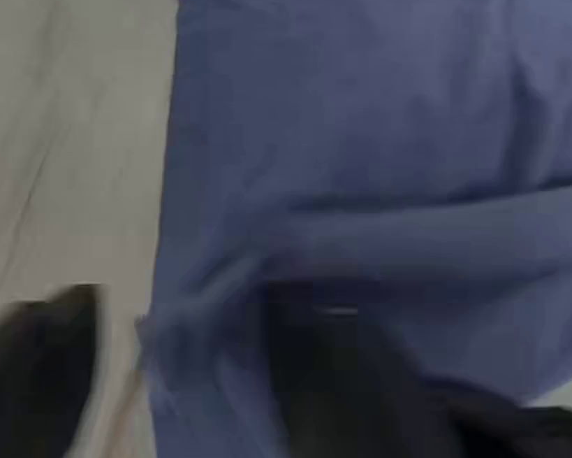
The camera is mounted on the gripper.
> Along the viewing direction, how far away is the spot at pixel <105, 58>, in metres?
0.191
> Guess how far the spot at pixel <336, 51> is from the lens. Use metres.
0.207
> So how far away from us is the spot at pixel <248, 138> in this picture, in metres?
0.187
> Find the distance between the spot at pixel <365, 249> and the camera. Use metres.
0.178
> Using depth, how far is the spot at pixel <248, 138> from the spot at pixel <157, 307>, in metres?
0.089
